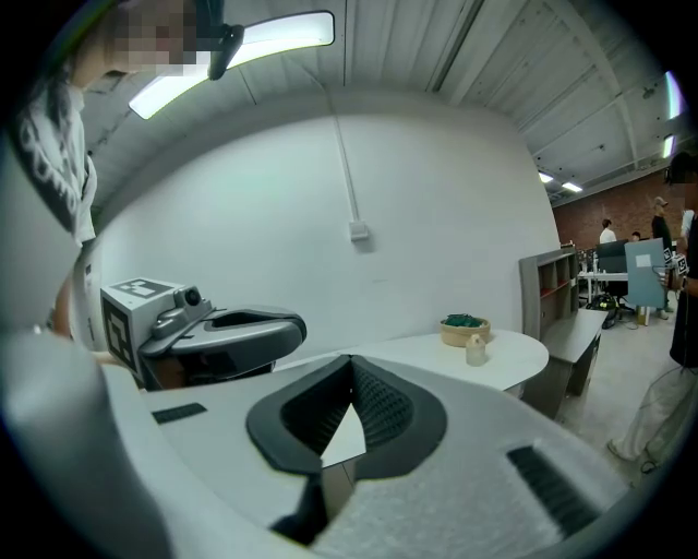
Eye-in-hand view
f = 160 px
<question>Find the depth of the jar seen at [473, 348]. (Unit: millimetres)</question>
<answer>454</answer>
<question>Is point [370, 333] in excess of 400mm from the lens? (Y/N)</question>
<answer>Y.</answer>
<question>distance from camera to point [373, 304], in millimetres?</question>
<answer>849</answer>
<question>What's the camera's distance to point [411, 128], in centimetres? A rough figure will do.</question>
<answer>90</answer>
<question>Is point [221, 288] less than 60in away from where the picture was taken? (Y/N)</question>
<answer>Y.</answer>
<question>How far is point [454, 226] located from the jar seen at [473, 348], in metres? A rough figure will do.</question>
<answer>0.72</answer>
